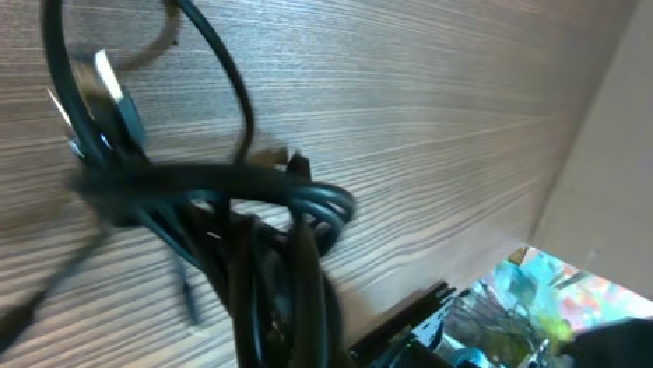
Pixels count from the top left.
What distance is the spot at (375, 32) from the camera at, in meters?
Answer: I'd estimate 0.294 meters.
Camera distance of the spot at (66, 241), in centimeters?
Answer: 19.5 centimeters from the camera.
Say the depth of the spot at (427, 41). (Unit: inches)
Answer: The spot at (427, 41) sits about 13.4 inches away.
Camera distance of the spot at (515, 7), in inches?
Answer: Around 16.8 inches.
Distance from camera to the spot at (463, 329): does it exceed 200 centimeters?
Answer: Yes
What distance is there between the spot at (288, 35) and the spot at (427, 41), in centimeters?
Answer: 13.9 centimeters
